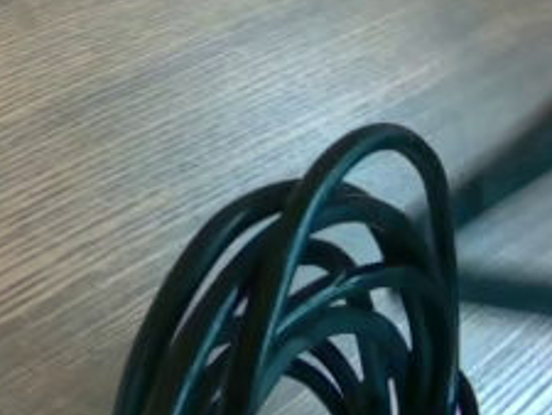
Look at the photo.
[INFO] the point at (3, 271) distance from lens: 26 centimeters.
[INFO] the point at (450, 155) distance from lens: 38 centimeters.
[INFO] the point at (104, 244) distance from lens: 28 centimeters.
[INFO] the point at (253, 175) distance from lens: 32 centimeters.
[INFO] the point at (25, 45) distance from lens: 27 centimeters.
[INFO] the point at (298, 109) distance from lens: 34 centimeters.
